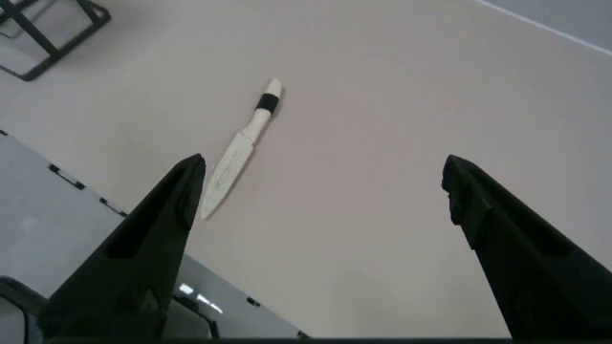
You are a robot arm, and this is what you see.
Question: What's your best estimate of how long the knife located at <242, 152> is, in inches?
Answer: 7.5 in

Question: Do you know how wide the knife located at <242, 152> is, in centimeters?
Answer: 2.9 cm

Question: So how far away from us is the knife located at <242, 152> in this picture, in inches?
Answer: 14.4 in

